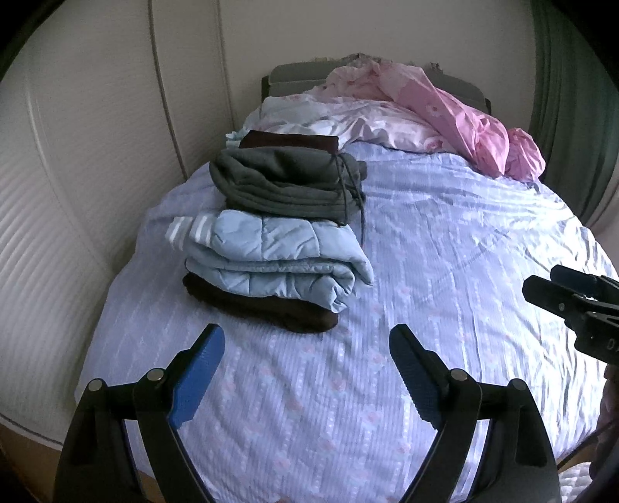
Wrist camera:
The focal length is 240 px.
- Checking: how far is the bed located at column 445, row 271 from the spot at pixel column 219, row 406 in cm?
= 47.0
- How far is the bed located at column 445, row 271 from where the picture was taken in cm?
= 41.7
- Compute the depth of the crumpled pink cover located at column 464, row 120 in camera coordinates. In cm, please.
= 60.3
- How far from the camera would you say the pale pillow located at column 348, row 124 is in cm?
= 75.7
- Distance from camera: which is greater, the spot at pixel column 490, row 204 or the grey headboard located at column 294, row 75?
= grey headboard located at column 294, row 75
- The spot at pixel column 501, row 262 nearer to the lens than the spot at pixel column 474, row 166? Write 1 for yes and 0 for no.
= 1
- Estimate the camera's range to the spot at pixel column 241, row 215. In cm, please.
= 30.5
